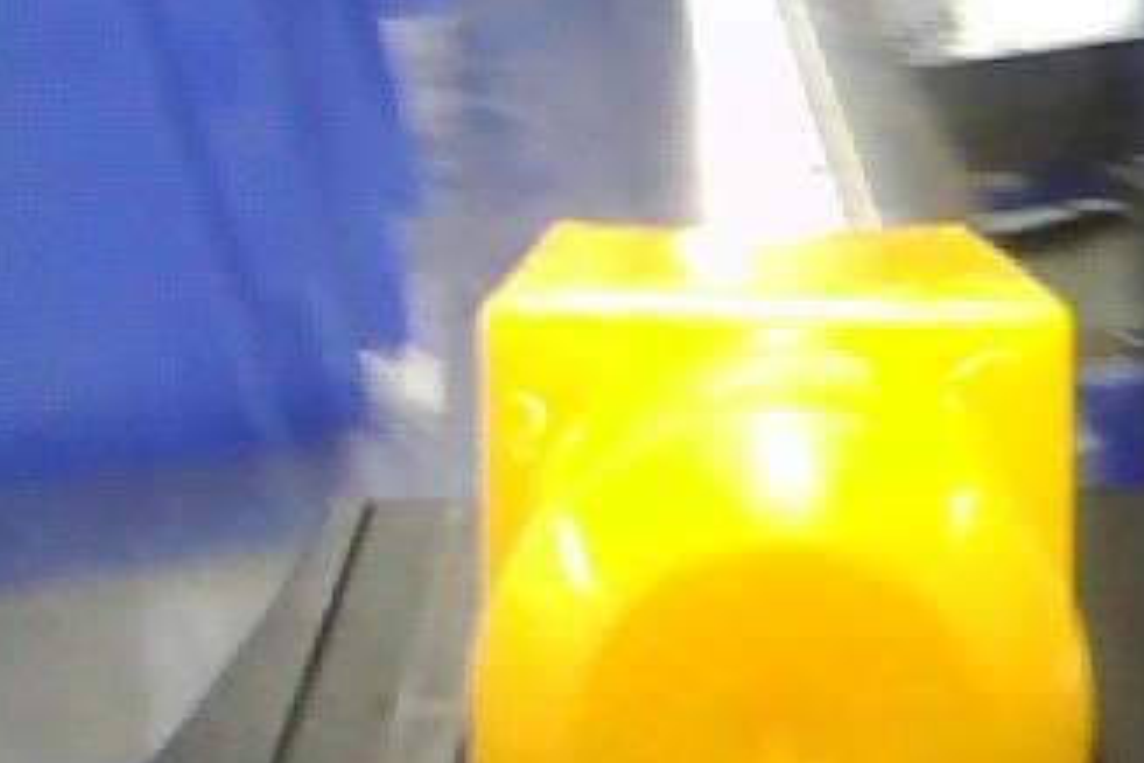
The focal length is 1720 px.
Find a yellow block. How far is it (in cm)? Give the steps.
Position in the image: (778, 603)
Edge pixels: (481, 640), (1086, 640)
Span in the image = 1086 - 481 = 605 px
Actual span ≈ 3.0 cm
Depth = focal length × actual span / span in the image = 1720 × 3.0 / 605 = 8.5 cm
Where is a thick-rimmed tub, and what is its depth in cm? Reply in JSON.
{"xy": [5, 8], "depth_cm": 37.0}
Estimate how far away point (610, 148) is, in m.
0.557
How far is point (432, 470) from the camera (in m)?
0.416
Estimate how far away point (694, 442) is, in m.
0.084
